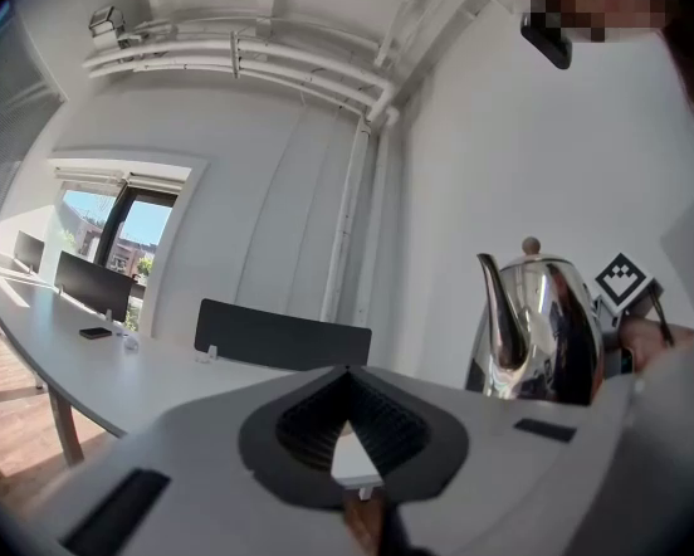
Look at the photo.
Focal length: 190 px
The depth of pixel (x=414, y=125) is 145cm.
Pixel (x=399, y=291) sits 127cm from the camera.
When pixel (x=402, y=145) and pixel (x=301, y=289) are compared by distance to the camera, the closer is pixel (x=301, y=289).
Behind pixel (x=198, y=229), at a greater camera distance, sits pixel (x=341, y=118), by 43cm.
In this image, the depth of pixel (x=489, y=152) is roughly 69cm.
